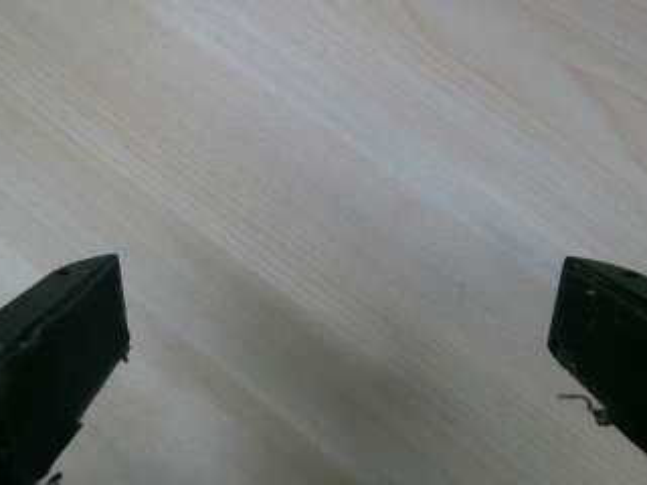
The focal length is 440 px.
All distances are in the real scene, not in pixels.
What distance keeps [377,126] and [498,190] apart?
0.045 m

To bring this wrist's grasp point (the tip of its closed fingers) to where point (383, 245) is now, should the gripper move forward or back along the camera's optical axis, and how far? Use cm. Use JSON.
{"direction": "forward", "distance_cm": 2.9}

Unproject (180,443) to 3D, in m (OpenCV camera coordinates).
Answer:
(-0.042, 0.059, 0.126)

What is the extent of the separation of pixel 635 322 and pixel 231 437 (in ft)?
0.342

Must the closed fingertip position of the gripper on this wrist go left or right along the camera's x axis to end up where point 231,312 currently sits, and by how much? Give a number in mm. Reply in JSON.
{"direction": "left", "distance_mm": 31}

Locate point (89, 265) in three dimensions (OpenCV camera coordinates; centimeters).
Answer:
(-4.4, 0.4, 8.1)

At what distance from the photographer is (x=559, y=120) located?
15.4cm

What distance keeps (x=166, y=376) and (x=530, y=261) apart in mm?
119

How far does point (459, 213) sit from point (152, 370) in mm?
108

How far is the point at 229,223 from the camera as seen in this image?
0.141 metres

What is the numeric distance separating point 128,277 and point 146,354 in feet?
0.081

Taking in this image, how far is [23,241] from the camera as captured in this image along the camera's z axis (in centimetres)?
13.6

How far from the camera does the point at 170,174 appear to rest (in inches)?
5.63

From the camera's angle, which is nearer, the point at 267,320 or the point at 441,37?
the point at 267,320

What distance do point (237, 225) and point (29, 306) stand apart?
0.078 metres

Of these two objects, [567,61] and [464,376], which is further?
[567,61]

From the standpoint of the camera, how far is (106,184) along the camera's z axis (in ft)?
0.463

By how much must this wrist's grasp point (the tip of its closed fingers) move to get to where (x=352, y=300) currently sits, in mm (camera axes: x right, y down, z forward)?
(7, 9, 25)

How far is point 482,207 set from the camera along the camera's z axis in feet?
0.478

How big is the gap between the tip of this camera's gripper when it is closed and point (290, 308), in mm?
29

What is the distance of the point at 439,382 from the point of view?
0.133m

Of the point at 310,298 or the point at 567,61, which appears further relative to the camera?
the point at 567,61

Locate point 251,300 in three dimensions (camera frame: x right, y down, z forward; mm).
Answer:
(-23, 18, 136)

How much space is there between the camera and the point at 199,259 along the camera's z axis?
0.138m

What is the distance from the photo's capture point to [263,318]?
135mm
